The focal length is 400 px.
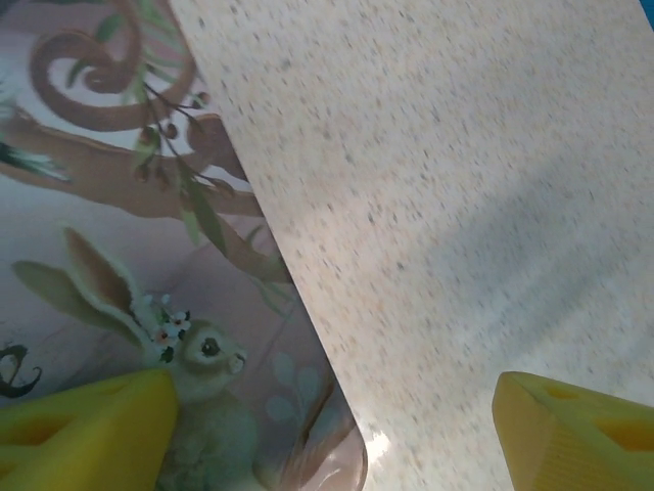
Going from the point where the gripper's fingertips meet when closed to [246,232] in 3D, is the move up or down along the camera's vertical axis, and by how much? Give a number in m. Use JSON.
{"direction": "up", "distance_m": 0.040}

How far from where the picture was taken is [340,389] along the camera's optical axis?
0.201 metres

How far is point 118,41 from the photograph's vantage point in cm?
18.4

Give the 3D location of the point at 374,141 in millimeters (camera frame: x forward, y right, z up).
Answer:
(234, 28, 61)

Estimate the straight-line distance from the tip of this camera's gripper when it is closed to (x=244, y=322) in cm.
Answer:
10.3

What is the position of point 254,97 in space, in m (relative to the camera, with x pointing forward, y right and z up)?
(0.207, -0.038, 0.077)

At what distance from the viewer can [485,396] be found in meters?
0.238

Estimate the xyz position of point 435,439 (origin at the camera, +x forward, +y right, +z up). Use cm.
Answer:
(21.9, 6.0, -10.8)

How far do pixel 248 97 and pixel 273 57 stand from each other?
0.029 meters

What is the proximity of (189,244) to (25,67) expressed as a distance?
0.330 feet

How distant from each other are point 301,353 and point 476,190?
0.156 m

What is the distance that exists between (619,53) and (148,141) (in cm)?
41.3

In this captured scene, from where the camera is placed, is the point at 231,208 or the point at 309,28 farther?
the point at 309,28

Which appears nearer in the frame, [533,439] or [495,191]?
[533,439]

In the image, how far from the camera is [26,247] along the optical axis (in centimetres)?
15.7

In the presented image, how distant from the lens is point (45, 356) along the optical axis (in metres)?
0.154

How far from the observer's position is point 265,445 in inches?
7.18

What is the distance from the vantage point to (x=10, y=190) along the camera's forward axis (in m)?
0.158

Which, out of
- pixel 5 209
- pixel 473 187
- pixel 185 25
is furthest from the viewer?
pixel 473 187

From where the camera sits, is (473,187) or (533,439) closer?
(533,439)

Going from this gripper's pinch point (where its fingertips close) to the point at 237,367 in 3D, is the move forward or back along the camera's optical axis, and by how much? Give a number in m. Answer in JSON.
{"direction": "forward", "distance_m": 0.090}

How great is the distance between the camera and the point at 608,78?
347 mm

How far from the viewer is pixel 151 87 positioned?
0.613 ft

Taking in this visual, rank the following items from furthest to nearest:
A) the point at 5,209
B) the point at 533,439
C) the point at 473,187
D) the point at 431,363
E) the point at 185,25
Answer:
the point at 473,187 → the point at 431,363 → the point at 185,25 → the point at 5,209 → the point at 533,439

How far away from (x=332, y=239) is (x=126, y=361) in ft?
0.366

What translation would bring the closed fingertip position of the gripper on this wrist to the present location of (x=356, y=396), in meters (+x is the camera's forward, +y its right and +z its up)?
(0.111, 0.014, -0.044)

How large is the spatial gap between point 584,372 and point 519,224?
114 mm
